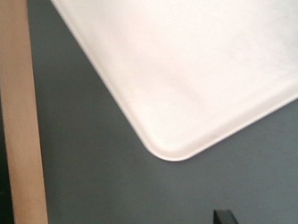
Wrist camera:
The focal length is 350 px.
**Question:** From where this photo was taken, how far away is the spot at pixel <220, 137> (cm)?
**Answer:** 37.9 centimeters

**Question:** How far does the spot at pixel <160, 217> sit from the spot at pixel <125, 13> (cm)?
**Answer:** 23.7 centimeters

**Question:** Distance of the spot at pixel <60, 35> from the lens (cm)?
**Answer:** 38.2 centimeters

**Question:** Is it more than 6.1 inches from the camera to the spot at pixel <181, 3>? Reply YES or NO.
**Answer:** YES

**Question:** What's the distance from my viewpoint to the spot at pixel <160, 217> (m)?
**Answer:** 0.407 meters

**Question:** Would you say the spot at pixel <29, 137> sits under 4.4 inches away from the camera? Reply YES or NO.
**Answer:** NO

